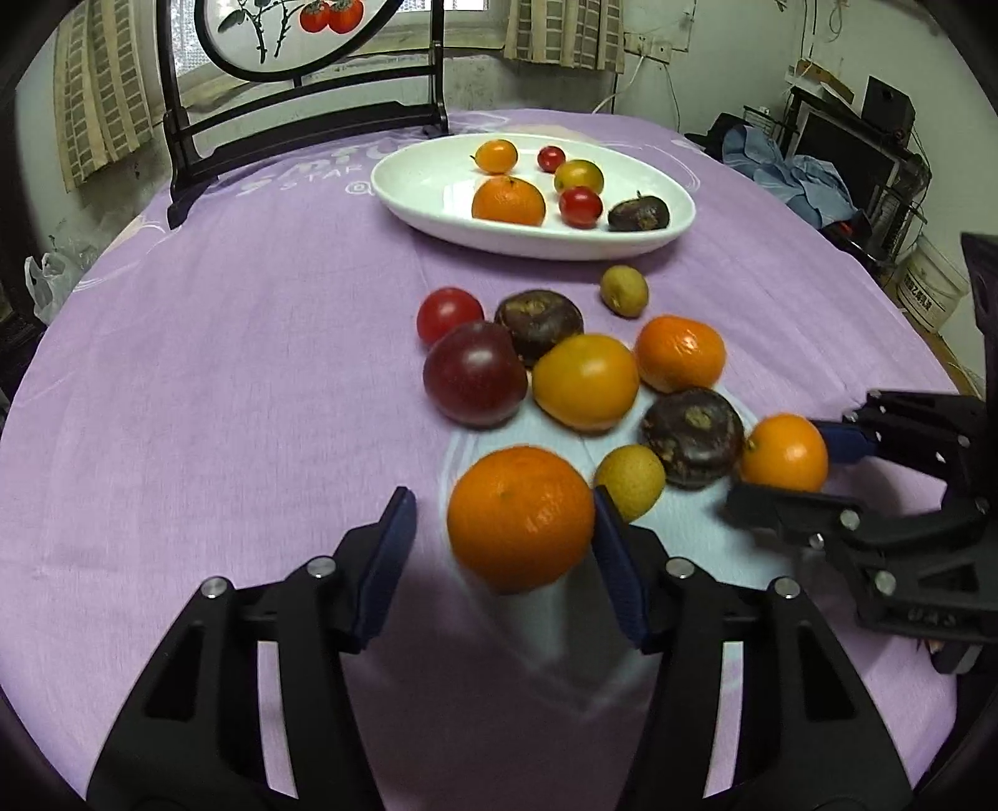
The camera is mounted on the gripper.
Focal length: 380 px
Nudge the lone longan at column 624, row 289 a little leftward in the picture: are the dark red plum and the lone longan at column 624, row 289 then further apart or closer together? closer together
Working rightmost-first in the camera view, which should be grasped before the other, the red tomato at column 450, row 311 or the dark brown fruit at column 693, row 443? the dark brown fruit
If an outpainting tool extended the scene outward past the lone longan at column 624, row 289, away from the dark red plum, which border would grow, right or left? right
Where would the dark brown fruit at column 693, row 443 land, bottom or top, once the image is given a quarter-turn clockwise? bottom
